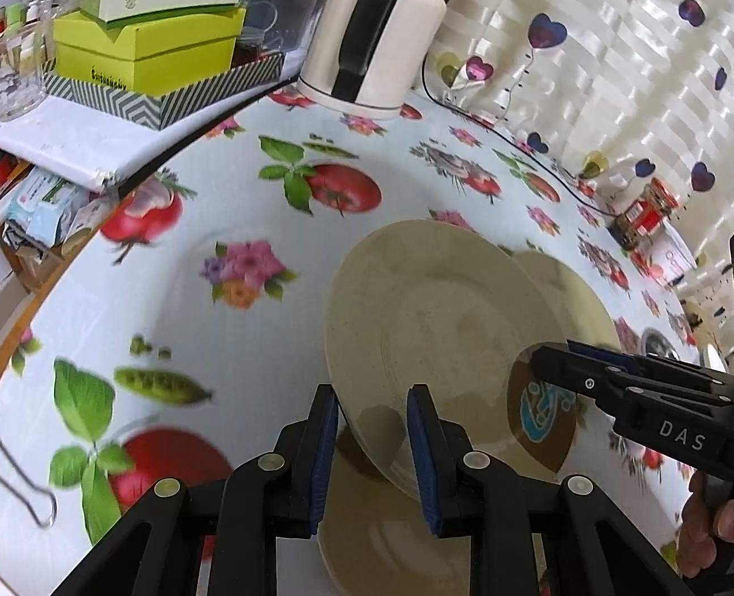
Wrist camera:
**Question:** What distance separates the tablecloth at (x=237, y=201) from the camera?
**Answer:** 23.1 cm

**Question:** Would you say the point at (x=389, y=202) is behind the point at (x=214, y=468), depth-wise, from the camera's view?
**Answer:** yes

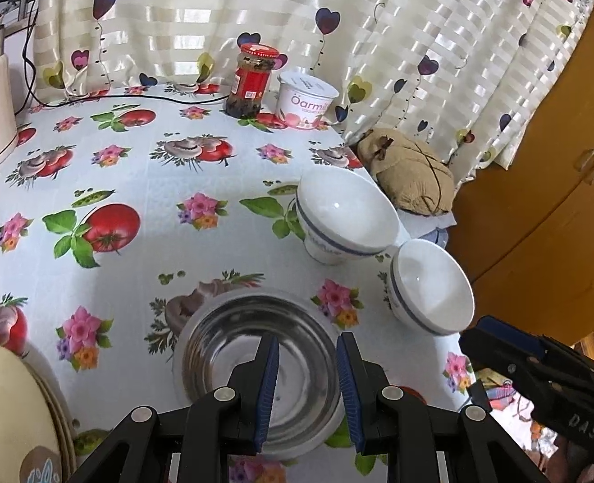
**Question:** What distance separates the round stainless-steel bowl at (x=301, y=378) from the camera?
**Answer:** 21.3 cm

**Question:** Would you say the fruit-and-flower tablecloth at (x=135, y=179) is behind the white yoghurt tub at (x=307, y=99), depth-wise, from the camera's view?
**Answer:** no

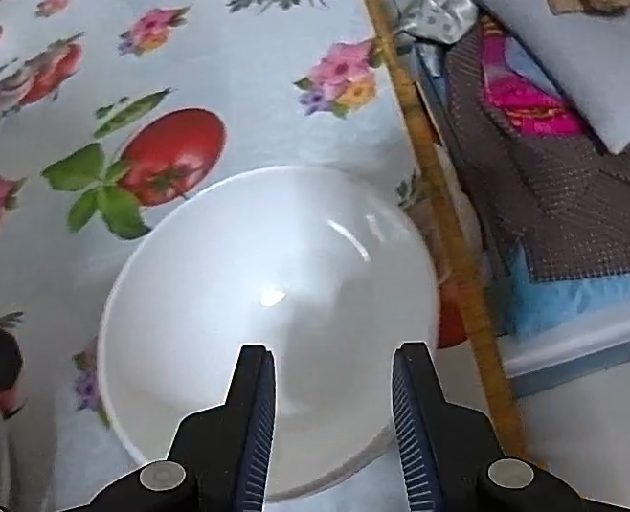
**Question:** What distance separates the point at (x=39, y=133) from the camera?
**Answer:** 37.1 cm

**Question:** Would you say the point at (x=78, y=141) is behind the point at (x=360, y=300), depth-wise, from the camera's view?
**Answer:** yes

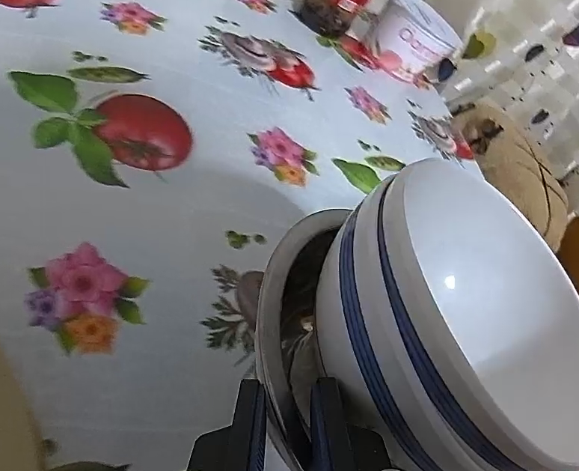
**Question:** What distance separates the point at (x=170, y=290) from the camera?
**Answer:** 22.6 cm

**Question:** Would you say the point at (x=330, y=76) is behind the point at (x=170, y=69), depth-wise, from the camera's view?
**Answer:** yes

